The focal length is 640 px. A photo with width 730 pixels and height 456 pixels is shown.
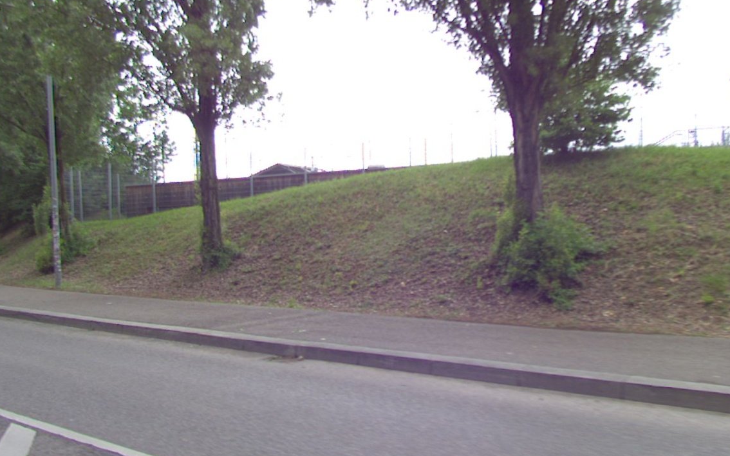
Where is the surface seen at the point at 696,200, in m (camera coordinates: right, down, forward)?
(6.50, -0.52, 12.37)

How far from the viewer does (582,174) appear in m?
15.1

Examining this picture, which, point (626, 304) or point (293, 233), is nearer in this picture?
point (626, 304)

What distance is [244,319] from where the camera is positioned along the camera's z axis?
11586 mm

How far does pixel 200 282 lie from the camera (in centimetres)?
1740

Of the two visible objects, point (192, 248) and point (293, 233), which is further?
point (192, 248)

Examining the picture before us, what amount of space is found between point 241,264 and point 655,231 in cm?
1081

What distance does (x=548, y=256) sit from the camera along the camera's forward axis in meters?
11.1

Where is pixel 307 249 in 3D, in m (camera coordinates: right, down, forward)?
(-1.54, 0.57, 17.27)

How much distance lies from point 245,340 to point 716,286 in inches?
289

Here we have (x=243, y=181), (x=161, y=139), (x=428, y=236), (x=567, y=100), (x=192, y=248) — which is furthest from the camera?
(x=161, y=139)

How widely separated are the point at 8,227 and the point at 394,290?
1333 inches

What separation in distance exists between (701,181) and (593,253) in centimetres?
329

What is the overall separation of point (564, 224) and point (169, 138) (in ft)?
111

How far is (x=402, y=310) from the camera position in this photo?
12.3 metres

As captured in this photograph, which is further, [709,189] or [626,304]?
[709,189]

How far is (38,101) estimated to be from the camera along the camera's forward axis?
897 inches

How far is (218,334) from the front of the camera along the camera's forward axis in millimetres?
9933

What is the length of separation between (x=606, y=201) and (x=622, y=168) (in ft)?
5.21

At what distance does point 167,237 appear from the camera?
22.8 metres

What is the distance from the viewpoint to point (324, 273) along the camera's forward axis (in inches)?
609

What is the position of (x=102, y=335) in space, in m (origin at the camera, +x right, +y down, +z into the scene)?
(-4.59, 1.83, 11.35)

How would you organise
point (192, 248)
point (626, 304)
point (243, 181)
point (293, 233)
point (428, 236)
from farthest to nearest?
1. point (243, 181)
2. point (192, 248)
3. point (293, 233)
4. point (428, 236)
5. point (626, 304)
